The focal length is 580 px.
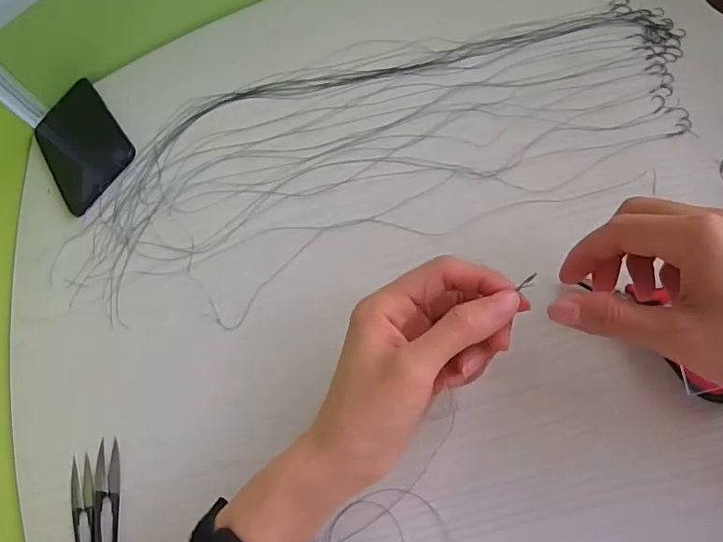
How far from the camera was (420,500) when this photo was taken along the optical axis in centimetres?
30.0

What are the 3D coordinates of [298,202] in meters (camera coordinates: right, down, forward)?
(-0.045, -0.048, 0.396)

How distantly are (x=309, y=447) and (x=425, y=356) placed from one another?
71mm

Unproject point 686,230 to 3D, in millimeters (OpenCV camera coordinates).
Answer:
(126, -19, 200)

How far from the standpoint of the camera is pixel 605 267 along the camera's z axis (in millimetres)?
257

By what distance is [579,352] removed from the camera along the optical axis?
11.75 inches

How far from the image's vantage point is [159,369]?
38.3 centimetres

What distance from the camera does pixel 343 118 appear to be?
0.413m

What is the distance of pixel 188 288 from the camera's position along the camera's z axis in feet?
1.312

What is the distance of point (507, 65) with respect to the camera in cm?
39.3

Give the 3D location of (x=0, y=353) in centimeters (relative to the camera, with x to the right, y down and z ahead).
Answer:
(-32.0, 5.4, 42.6)

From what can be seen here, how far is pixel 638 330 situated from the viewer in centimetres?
21.2

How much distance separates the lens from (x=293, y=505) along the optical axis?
10.24 inches
